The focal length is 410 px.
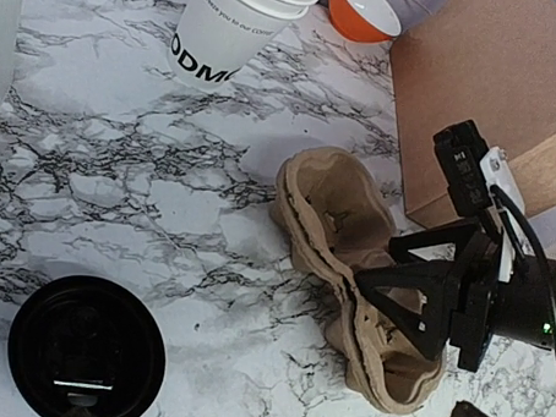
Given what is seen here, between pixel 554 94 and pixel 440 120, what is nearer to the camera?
pixel 554 94

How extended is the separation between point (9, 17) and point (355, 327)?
0.298 m

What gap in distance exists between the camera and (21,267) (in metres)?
0.215

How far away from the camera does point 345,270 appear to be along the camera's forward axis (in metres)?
0.283

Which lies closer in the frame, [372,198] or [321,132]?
[372,198]

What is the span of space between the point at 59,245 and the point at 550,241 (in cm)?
81.1

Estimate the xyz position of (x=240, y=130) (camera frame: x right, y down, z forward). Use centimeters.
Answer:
(-3.3, -6.9, 35.9)

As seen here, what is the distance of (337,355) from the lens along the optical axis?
322 millimetres

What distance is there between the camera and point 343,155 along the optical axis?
0.338 m

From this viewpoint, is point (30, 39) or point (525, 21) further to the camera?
point (525, 21)

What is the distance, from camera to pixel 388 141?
0.492m

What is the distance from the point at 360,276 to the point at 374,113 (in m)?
0.283

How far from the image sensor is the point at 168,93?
329 mm

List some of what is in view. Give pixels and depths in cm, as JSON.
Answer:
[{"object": "loose black lid", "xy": [86, 347], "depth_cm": 21.5}]

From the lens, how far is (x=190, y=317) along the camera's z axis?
266 millimetres

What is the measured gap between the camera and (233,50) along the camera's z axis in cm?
30.7

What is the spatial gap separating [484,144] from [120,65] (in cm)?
27.9

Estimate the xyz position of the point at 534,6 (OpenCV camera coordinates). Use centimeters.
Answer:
(29.1, -23.0, 37.0)
